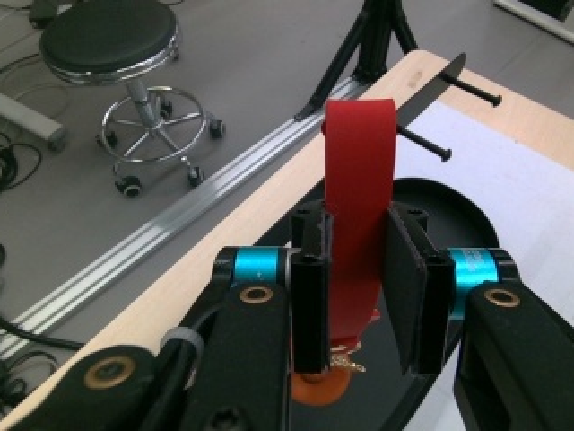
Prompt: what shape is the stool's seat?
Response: The stool's seat is round.

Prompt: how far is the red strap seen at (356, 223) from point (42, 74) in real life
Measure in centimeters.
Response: 182.6 centimetres

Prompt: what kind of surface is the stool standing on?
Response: The stool is standing on a smooth grey floor.

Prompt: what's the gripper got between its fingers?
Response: It has a red, strap-like piece between its fingers.

